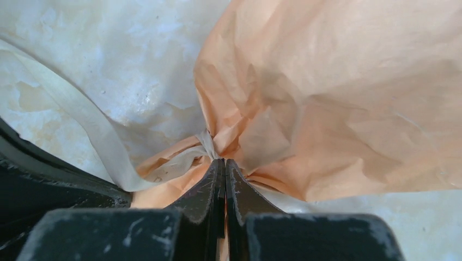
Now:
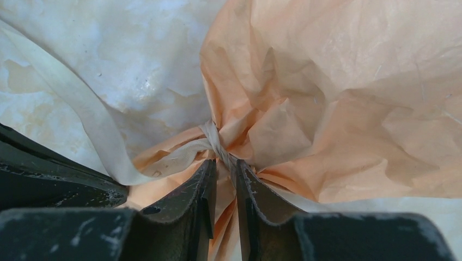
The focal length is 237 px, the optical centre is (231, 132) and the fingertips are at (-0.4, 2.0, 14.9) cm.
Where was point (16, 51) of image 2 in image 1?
[27, 73]
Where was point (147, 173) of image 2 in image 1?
[150, 179]
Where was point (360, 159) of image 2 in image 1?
[341, 159]
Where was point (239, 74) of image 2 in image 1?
[229, 87]
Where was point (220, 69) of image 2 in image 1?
[212, 84]
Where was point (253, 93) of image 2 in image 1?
[241, 103]
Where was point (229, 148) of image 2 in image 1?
[223, 153]
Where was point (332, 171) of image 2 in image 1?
[316, 171]
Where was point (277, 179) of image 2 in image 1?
[267, 181]
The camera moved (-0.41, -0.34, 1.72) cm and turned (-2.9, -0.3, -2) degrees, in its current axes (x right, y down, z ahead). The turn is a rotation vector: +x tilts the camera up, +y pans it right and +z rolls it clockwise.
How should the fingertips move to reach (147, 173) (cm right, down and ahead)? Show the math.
In image 1: (150, 179)
Lens distortion: small
Without the rotation = (150, 179) rotated by (2.9, 0.3, 2) degrees = (151, 164)
Disparity in y = 164 − 173 = -9 px, too small to triangulate
Estimated depth ≈ 16.0 cm
Right of the camera = (x − centre x) × depth ÷ focal length = (147 − 231) × 16.0 ÷ 237 = -5.7 cm
Down from the camera = (y − centre y) × depth ÷ focal length = (173 − 132) × 16.0 ÷ 237 = 2.8 cm
From the fingertips = (right, down, depth) − fingertips = (-5.7, 2.8, 16.0) − (-0.4, 2.0, 14.9) = (-5.3, 0.8, 1.1) cm
Between the fingers? no
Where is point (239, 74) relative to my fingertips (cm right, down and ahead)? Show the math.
In image 1: (229, 87)
Lens distortion: small
Without the rotation = (229, 87) rotated by (2.9, 0.3, 2) degrees = (232, 74)
Disparity in x = 232 − 239 = -7 px, too small to triangulate
Estimated depth ≈ 13.1 cm
Right of the camera = (x − centre x) × depth ÷ focal length = (239 − 231) × 13.1 ÷ 237 = 0.4 cm
Down from the camera = (y − centre y) × depth ÷ focal length = (74 − 132) × 13.1 ÷ 237 = -3.2 cm
From the fingertips = (right, down, depth) − fingertips = (0.4, -3.2, 13.1) − (-0.4, 2.0, 14.9) = (0.8, -5.2, -1.8) cm
Between the fingers? no
